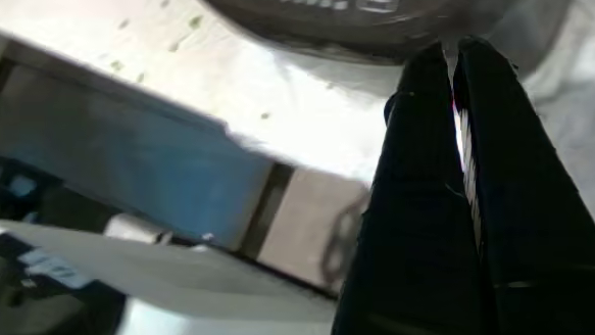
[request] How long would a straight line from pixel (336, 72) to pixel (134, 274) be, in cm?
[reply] Looks like 21.7 cm.
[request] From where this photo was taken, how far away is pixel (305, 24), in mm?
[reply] I'd estimate 391 mm.
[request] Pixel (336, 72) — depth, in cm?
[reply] Around 51.1 cm.
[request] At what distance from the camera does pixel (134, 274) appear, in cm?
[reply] It's 38.4 cm away.
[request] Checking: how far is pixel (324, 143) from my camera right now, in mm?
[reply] 575 mm.
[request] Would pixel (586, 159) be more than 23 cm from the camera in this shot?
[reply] Yes.
